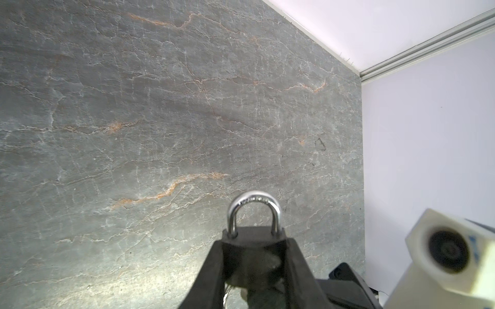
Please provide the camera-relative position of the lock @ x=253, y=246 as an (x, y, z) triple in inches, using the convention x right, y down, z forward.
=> [0.1, 1.6, 3.2]
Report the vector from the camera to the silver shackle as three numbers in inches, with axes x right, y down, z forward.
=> [0.0, 0.7, 3.1]
